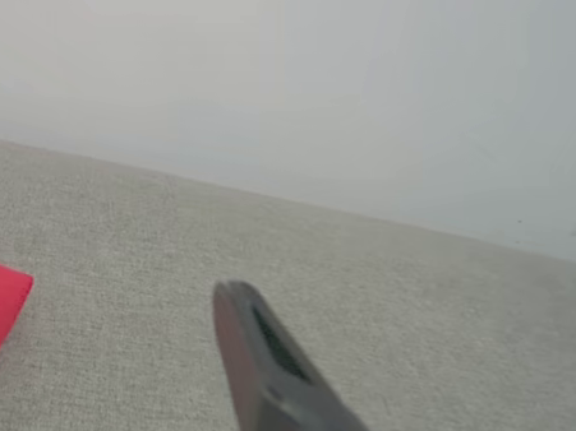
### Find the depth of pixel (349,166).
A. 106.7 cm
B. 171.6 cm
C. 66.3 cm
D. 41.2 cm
C

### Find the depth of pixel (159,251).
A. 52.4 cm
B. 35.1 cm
B

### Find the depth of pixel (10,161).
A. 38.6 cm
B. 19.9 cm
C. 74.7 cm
A

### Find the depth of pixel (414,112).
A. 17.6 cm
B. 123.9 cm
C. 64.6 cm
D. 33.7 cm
C

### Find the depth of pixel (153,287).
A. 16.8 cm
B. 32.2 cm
B

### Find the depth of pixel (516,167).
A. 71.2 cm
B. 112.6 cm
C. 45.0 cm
A

